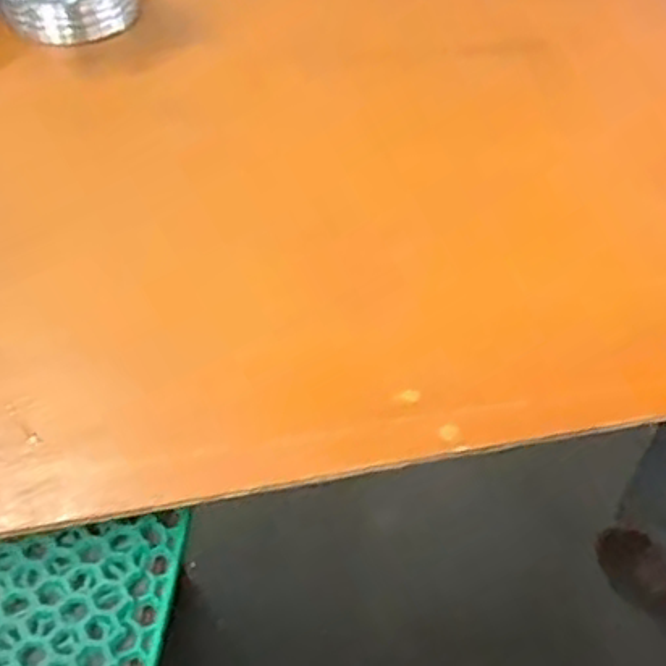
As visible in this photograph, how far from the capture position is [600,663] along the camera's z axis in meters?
1.012

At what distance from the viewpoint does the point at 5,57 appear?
1.854 ft

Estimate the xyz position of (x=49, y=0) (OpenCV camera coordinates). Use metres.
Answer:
(-0.161, -0.188, 0.548)

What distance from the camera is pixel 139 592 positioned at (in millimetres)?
329

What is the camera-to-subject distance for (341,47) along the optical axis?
23.02 inches

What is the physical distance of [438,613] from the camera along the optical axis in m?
1.020

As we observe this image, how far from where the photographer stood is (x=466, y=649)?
1.012 meters

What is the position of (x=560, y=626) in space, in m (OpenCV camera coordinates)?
(0.270, 0.348, 1.025)

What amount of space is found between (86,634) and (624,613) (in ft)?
2.813

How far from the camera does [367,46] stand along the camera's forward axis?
0.585 meters

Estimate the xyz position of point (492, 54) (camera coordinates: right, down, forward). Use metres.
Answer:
(0.100, -0.171, 0.572)

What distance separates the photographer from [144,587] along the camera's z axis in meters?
0.330

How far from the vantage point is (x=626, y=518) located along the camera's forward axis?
902 mm

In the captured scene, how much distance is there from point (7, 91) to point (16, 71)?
0.018 metres

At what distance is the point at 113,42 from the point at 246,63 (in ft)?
0.263

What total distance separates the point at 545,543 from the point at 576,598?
7.4cm

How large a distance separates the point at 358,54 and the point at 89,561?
0.376 metres

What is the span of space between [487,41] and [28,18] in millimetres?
277
